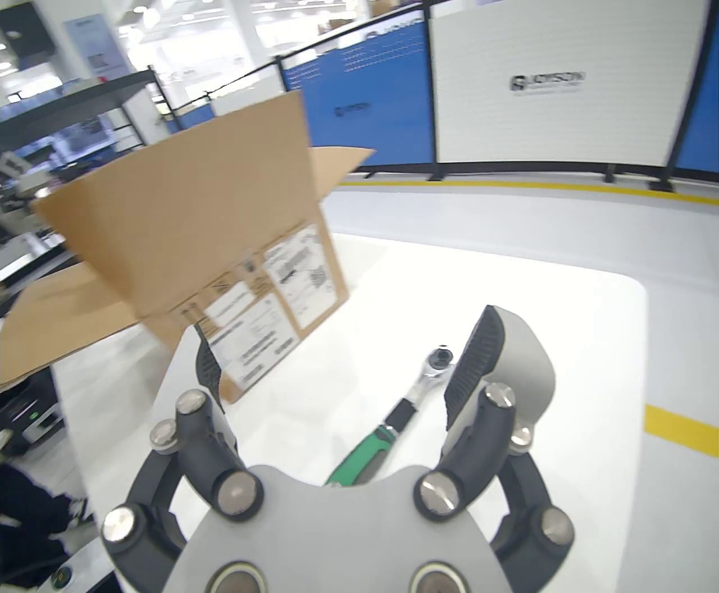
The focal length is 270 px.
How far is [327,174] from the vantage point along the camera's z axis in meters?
0.367

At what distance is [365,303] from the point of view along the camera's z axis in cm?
42.1

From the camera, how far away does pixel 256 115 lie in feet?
0.773

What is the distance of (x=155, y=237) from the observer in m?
0.225

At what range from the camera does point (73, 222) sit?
18.3cm

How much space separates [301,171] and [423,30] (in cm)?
229.4

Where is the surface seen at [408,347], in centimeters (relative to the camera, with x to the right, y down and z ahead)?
(7.0, 6.7, 34.4)

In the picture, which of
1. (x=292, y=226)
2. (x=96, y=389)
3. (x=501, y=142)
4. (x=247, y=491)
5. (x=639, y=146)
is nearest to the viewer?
(x=247, y=491)

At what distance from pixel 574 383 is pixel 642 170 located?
2265 millimetres

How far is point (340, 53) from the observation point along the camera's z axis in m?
2.103

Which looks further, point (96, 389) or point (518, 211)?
point (518, 211)

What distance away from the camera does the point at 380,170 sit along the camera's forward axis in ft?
8.642

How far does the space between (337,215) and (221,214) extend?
207.7cm

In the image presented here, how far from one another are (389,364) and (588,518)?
214 millimetres

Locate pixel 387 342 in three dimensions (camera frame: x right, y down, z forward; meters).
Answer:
(0.045, 0.064, 0.359)

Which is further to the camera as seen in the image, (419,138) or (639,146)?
(419,138)

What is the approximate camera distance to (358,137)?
2.524m
